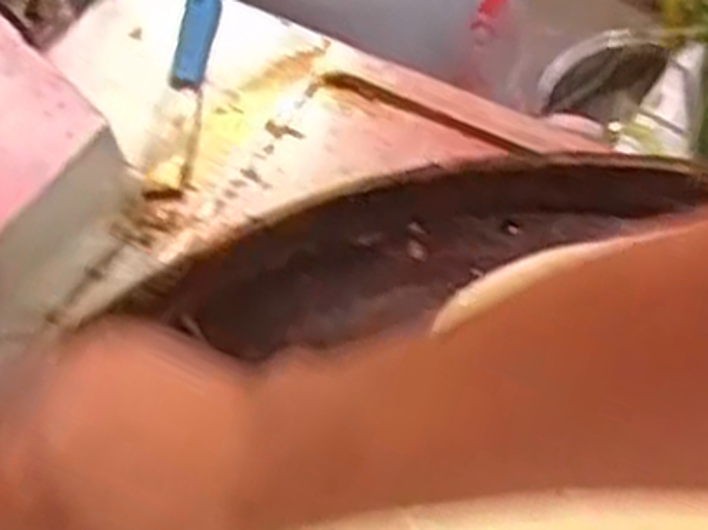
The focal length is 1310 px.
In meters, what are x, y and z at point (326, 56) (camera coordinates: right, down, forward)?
(-0.016, -0.119, 0.744)

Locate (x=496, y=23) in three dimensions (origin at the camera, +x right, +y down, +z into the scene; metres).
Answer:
(0.128, -0.217, 1.158)

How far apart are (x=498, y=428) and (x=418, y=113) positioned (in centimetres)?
37.4

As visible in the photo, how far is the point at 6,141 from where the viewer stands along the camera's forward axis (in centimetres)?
61.7

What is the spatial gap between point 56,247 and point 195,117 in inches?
4.54

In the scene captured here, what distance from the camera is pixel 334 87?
0.74m

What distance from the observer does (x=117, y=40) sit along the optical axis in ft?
2.56

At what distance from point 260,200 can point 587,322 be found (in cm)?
37.7

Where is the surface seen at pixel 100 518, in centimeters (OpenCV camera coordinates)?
(-7.8, 7.8, 42.5)

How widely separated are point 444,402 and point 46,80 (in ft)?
1.09

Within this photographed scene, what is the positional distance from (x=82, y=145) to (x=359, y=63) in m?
0.18

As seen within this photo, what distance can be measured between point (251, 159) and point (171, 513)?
33.3cm

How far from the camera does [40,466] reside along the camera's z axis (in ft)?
1.39

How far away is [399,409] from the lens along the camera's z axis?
0.38 metres

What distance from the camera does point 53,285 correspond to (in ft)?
2.17

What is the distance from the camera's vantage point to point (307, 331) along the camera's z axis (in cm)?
61.9

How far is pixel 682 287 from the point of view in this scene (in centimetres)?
33.3

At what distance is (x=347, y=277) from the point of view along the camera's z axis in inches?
24.96
